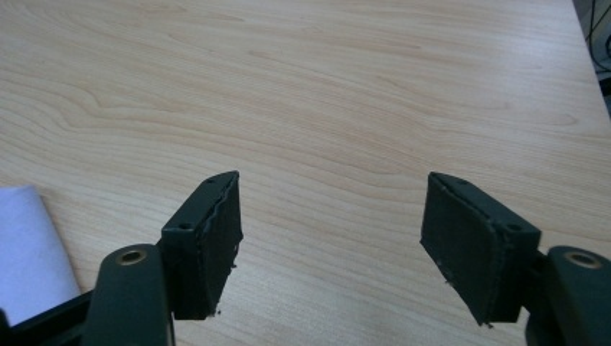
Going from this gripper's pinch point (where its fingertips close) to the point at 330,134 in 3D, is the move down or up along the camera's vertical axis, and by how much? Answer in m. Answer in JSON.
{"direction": "up", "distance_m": 0.032}

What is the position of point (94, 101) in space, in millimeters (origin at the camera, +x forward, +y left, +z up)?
(239, 162, 55)

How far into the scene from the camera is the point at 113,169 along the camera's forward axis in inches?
7.65

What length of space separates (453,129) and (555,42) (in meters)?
0.167

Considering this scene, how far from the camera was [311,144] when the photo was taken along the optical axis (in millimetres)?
204

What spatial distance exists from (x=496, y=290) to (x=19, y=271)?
7.59 inches

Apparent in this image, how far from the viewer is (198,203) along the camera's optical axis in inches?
3.12

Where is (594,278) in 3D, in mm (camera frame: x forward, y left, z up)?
(58, -54, -20)

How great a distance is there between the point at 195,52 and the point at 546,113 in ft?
0.931

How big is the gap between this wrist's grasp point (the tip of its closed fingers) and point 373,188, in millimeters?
75

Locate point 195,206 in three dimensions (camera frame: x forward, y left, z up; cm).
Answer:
(7.7, 2.7, -0.8)

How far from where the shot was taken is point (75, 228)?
168 mm

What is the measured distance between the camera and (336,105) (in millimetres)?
229

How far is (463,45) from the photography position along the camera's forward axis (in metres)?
0.279

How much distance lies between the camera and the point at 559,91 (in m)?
0.234

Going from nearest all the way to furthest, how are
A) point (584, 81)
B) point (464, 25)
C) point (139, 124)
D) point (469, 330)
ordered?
point (469, 330) < point (139, 124) < point (584, 81) < point (464, 25)

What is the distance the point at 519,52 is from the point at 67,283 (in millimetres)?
357

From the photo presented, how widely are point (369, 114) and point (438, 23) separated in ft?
0.523

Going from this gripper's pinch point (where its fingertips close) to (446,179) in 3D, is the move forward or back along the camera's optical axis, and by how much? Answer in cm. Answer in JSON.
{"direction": "back", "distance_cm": 2.0}

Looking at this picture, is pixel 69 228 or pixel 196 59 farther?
pixel 196 59

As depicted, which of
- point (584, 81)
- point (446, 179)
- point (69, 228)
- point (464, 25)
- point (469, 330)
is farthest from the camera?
point (464, 25)

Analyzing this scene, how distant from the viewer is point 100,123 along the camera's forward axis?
22.3 centimetres

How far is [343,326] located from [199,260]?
90 millimetres

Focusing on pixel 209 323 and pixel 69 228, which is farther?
pixel 69 228

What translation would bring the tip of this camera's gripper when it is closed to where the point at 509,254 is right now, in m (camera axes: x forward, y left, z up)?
(-0.046, -0.035, -0.011)

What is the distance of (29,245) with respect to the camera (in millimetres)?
153

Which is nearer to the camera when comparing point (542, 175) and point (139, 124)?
point (542, 175)
